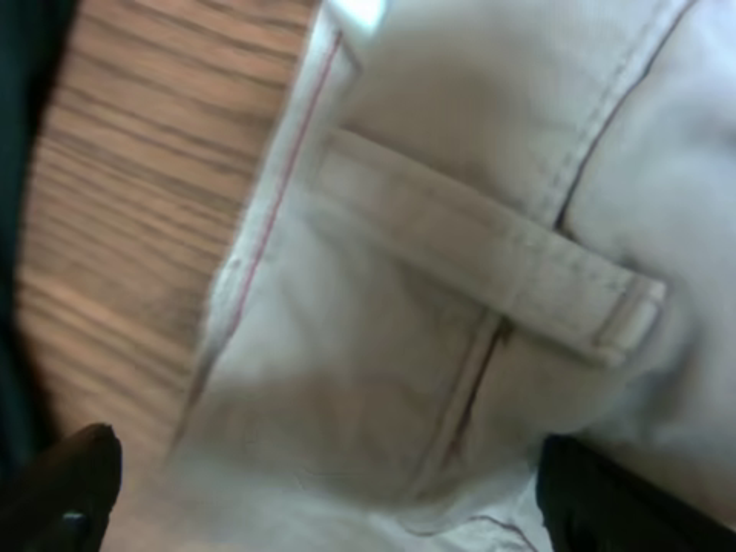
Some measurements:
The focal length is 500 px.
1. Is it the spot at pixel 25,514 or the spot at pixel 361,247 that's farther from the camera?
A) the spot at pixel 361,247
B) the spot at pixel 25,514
A)
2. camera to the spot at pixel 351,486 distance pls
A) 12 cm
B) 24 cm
A)
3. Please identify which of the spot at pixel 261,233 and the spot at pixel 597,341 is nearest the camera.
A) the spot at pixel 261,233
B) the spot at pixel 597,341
B)
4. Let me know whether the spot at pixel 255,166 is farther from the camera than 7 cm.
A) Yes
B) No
A)
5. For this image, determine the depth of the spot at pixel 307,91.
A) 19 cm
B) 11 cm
B)
